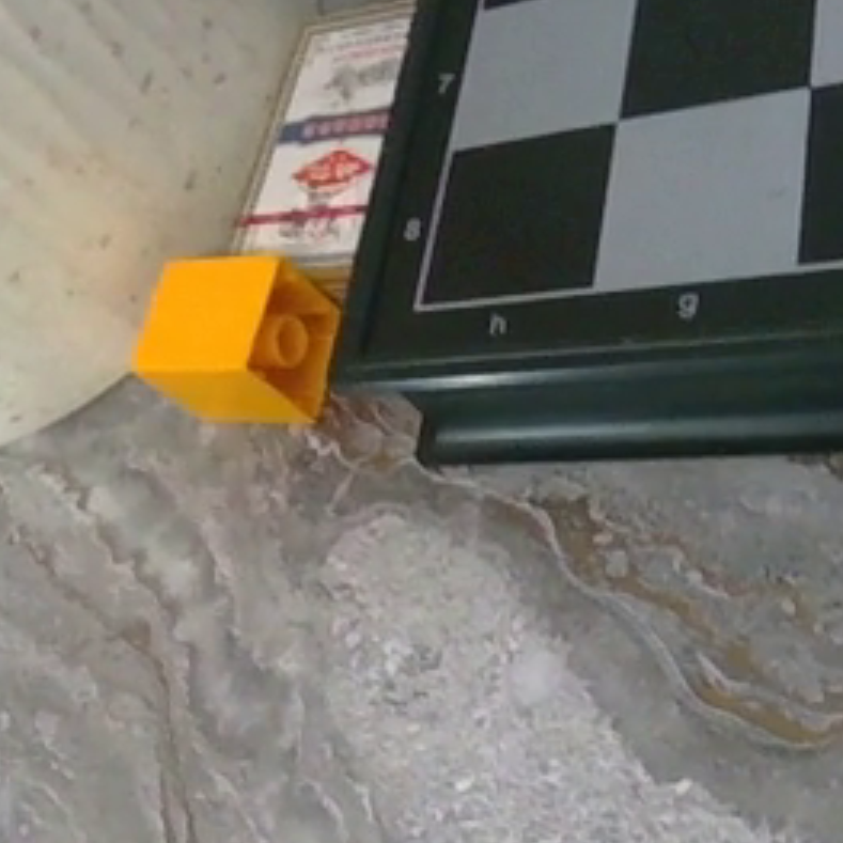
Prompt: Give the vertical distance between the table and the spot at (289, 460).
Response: 0 millimeters

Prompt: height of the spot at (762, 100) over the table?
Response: 41 millimeters

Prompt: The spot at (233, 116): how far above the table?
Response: 31 millimeters

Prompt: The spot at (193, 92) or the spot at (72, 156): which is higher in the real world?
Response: the spot at (72, 156)

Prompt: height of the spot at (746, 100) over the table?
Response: 41 millimeters

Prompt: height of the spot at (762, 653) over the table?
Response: 0 millimeters

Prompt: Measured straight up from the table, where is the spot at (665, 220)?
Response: 41 millimeters

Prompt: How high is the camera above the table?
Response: 232 millimeters

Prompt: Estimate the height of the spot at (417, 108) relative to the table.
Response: 41 millimeters

